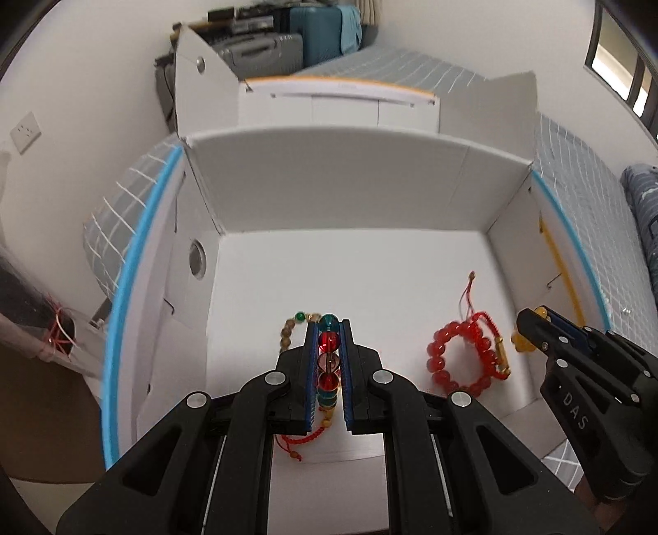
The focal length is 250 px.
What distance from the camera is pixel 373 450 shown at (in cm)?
16.3

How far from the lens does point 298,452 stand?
160 mm

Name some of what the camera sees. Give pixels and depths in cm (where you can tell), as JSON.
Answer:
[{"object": "red bead bracelet", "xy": [465, 358]}, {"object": "wall socket", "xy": [26, 132]}, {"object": "open white cardboard box", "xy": [329, 185], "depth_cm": 21.5}]

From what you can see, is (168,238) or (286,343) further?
(286,343)

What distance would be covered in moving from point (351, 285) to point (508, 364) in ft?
0.60

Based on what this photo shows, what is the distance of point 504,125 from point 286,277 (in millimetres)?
315

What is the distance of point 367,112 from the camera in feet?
1.16

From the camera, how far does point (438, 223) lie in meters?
0.27

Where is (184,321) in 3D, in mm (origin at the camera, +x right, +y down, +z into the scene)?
(-106, 37, 163)

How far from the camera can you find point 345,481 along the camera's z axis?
0.15 metres

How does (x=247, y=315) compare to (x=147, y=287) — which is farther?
(x=247, y=315)

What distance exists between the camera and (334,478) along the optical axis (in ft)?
0.49

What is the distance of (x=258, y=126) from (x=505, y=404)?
330mm

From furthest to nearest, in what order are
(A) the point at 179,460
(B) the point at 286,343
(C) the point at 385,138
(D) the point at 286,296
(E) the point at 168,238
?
(D) the point at 286,296, (B) the point at 286,343, (C) the point at 385,138, (E) the point at 168,238, (A) the point at 179,460

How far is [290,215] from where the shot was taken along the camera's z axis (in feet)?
0.80

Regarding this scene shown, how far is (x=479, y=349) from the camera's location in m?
0.20

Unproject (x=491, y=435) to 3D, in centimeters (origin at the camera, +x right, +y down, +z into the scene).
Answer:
(4.5, 4.5, 4.7)

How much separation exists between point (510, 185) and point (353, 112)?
267mm
